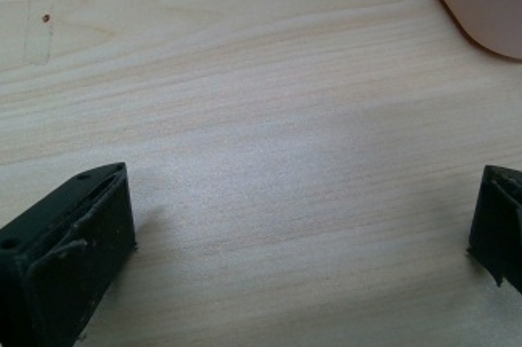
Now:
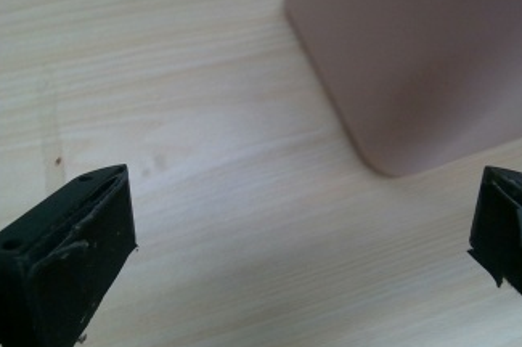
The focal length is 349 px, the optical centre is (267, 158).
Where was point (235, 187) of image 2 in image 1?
[280, 60]
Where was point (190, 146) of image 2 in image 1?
[221, 12]
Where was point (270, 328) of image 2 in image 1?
[325, 249]
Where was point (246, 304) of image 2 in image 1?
[288, 211]
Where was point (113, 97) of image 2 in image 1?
out of view
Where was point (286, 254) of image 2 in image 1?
[352, 149]
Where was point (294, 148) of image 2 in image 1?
[366, 20]
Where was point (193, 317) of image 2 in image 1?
[206, 222]
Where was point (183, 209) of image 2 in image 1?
[205, 82]
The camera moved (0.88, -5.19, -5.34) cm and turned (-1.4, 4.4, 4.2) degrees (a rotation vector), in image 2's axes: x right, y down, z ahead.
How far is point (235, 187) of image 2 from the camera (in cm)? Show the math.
Match in image 1: (280, 60)
Lens distortion: small
Corrected for the turn = (280, 60) rotated by (1.4, -4.4, -4.2) degrees = (246, 51)
Shift in y = 51 - 187 = -136 px
Pixels from centre = 51 - 158 = -107 px
Depth = (focal length * move down - pixels from centre * move ahead) / shift = (349 * (-5.19) - (-107) * (-5.34)) / (-136) = (-1811.31 - 571.38) / (-136) = -2382.69 / (-136) = 17.5 cm
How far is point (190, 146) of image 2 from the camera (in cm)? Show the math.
Match in image 1: (221, 12)
Lens distortion: small
Corrected for the turn = (221, 12) rotated by (1.4, -4.4, -4.2) degrees = (182, 5)
Shift in y = 5 - 146 = -141 px
Pixels from centre = 5 - 158 = -153 px
Depth = (focal length * move down - pixels from centre * move ahead) / shift = (349 * (-5.19) - (-153) * (-5.34)) / (-141) = (-1811.31 - 817.02) / (-141) = -2628.33 / (-141) = 18.6 cm
